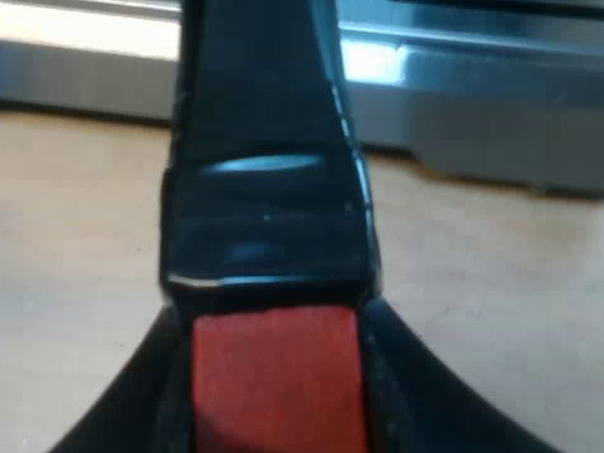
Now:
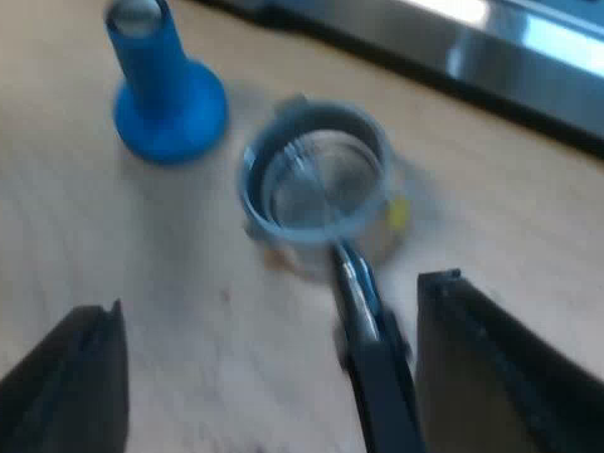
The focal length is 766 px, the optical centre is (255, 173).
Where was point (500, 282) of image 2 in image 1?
hidden
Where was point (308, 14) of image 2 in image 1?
[0, 93]
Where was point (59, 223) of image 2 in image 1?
out of view
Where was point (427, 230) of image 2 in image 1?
hidden
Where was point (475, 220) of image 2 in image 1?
hidden
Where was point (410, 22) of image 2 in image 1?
[132, 75]
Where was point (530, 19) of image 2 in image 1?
hidden
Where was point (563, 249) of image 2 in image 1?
[392, 285]
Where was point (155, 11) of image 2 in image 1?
out of view
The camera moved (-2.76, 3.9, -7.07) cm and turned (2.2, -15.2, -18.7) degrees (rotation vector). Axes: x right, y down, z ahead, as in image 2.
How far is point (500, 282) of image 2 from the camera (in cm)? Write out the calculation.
Same point in image 1: hidden, so can't triangulate
Estimated depth ≈ 29.9 cm
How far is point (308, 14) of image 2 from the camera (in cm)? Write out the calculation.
Same point in image 1: (0, 93)
Lens distortion: small
Corrected for the turn = (0, 93) rotated by (-2.2, 15.2, 18.7) degrees = (241, 84)
Parallax in y = 84 − 14 = 70 px
Pixels from centre = 84 − 173 = -89 px
Depth = (focal length × move down − pixels from centre × move ahead) ÷ parallax = (766 × 3.9 − (-89) × (-7.07)) ÷ 70 = (2987.4 − 629.23) ÷ 70 = 2358.17 ÷ 70 = 33.7 cm
